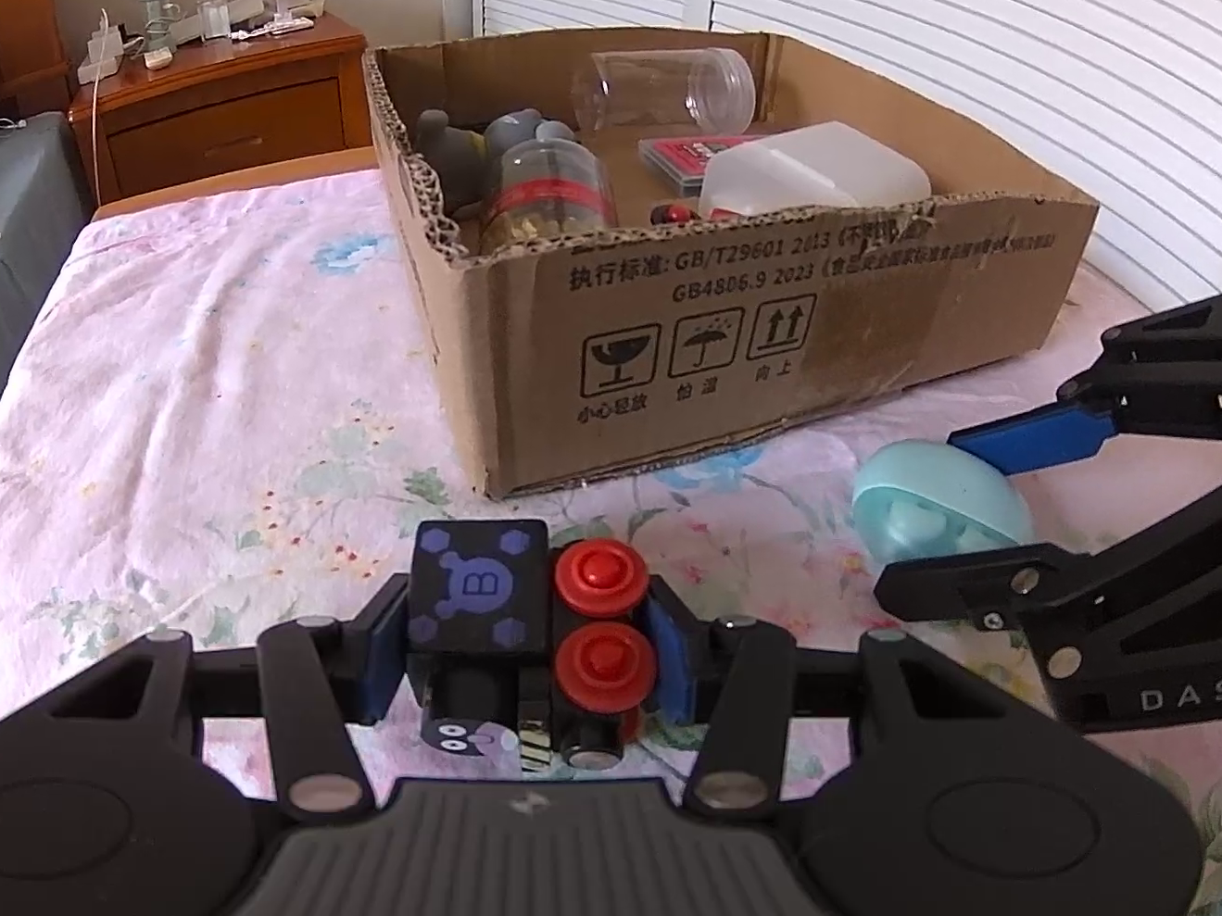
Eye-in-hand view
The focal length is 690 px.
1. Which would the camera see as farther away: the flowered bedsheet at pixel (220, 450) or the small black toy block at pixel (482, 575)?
the flowered bedsheet
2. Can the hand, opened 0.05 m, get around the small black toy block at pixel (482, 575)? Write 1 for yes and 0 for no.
1
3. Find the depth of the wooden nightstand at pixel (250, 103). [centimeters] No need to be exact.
91 cm
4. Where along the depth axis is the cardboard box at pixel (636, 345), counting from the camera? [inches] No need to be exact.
6 in
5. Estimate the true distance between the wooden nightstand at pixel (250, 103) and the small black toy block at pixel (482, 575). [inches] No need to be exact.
40 in
